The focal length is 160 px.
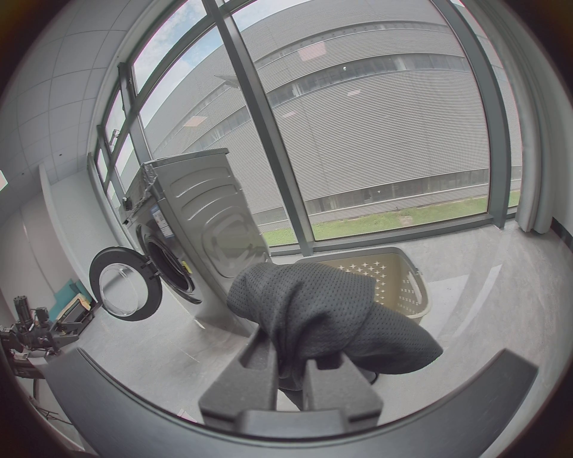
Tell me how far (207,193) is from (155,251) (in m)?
0.471

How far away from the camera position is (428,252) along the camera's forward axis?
71.8 cm

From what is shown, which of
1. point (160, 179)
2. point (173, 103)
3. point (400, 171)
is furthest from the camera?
point (173, 103)

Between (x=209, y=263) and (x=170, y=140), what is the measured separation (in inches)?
56.19

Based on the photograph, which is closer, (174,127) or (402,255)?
(402,255)

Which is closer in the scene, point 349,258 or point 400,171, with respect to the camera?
point 349,258

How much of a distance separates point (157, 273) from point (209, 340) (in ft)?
1.550

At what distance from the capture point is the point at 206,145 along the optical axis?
106.0 centimetres

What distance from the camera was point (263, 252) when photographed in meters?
0.801

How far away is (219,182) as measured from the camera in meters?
0.594

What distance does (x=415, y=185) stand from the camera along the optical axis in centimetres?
78.2

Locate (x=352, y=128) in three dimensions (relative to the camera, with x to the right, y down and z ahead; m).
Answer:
(0.376, -0.575, 0.752)

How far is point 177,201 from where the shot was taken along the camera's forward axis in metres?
0.423

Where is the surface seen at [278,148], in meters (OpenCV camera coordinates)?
(-0.049, -0.472, 0.848)

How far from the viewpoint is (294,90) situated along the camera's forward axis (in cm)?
72.4

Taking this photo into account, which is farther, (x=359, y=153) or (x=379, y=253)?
(x=359, y=153)

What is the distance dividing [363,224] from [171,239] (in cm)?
108.7

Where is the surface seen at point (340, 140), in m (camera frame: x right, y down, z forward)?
(0.313, -0.517, 0.808)

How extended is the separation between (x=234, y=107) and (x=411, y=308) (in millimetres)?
1359

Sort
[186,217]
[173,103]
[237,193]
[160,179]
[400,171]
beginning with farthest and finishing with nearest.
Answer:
[173,103]
[400,171]
[237,193]
[186,217]
[160,179]

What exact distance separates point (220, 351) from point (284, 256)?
2.665 feet

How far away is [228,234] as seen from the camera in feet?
1.981

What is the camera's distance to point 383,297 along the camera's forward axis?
19.70 inches
